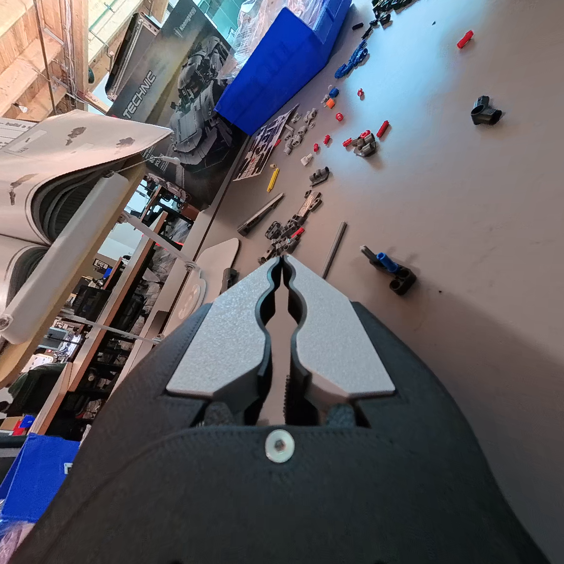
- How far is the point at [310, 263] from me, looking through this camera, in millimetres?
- 218mm
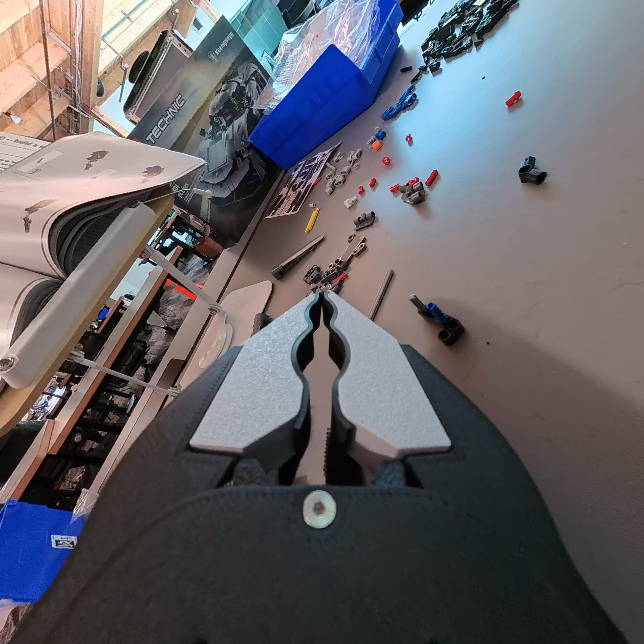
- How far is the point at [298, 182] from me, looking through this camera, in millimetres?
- 526mm
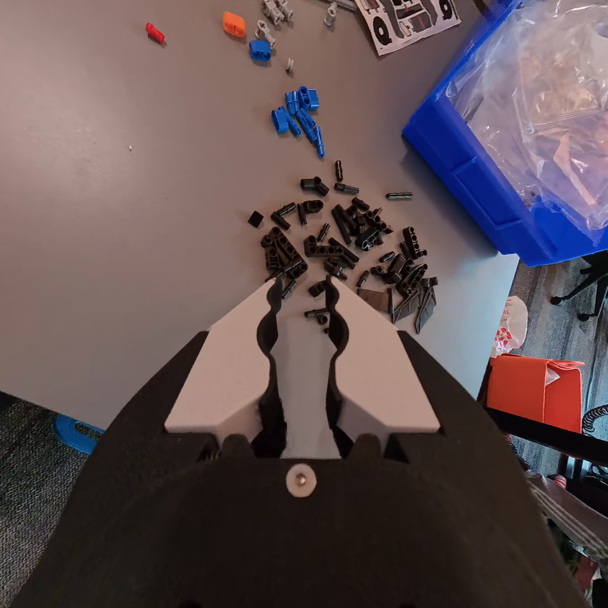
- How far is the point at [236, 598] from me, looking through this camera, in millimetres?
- 37mm
